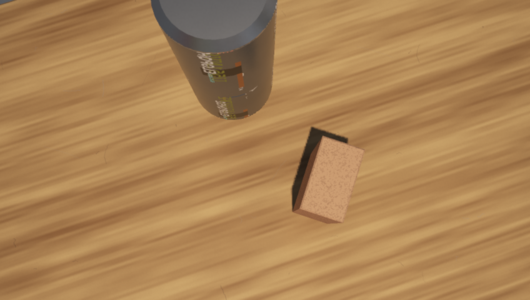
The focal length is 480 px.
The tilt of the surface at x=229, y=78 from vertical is 0 deg.
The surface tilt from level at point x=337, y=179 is 0 deg.
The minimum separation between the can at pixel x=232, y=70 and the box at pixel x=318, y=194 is 4.5 centimetres.
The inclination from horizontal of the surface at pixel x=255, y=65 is 90 deg.
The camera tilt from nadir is 9 deg.
